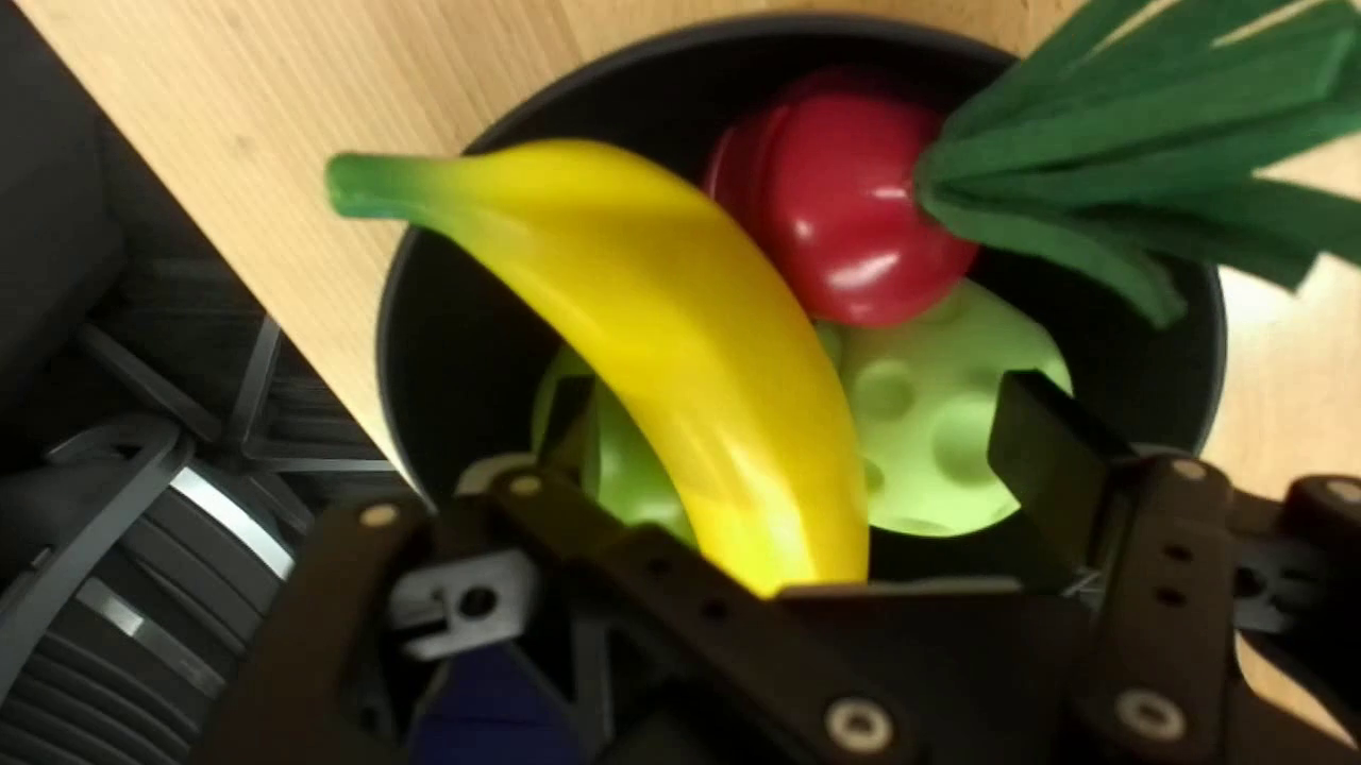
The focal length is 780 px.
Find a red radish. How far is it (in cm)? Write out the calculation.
Pixel: (810, 163)
Endpoints: (776, 98), (943, 295)
Apparent size = sqrt((943 - 776)^2 + (295 - 98)^2) = 258 px
True size: about 4.5 cm
Depth = focal length * true size / apparent size = 780 * 4.5 / 258 = 13.6 cm
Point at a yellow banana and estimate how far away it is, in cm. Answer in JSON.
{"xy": [602, 237], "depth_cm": 11.2}
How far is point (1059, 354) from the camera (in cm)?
16.5
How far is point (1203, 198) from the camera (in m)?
0.089
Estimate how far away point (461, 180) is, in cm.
11.1
